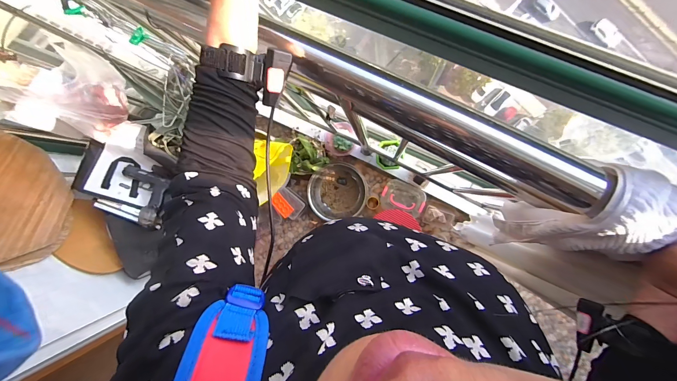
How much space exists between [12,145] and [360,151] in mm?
1293

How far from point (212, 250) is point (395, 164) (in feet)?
3.283

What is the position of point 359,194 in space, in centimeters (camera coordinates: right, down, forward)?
(10.5, 2.1, 144.8)

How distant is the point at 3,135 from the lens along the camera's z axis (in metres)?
0.996

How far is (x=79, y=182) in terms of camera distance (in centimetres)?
110.3

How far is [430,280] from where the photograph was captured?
292 millimetres

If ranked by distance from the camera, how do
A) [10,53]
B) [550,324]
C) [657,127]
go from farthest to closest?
[550,324] > [10,53] > [657,127]

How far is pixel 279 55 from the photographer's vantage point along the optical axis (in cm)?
34.9

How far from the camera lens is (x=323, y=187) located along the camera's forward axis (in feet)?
4.817

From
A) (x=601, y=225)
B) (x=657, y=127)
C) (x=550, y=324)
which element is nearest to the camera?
(x=657, y=127)

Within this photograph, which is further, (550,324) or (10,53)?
(550,324)

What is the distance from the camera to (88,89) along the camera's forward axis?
0.959 m

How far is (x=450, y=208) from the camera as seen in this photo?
1329 millimetres

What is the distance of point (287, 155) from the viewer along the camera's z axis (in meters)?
1.232

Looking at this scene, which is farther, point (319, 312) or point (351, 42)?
point (351, 42)

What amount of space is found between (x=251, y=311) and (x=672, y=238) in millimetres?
473

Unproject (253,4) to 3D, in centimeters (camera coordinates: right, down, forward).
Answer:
(-10.2, -22.3, 34.4)

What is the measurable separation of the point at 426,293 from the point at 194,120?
12.66 inches

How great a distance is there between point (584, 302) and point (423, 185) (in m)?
0.838

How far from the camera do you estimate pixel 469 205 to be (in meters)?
1.267

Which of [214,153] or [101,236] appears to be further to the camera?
[101,236]

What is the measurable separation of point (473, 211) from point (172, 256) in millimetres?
1203

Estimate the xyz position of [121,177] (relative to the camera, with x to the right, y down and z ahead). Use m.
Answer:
(-0.865, -0.052, 1.137)
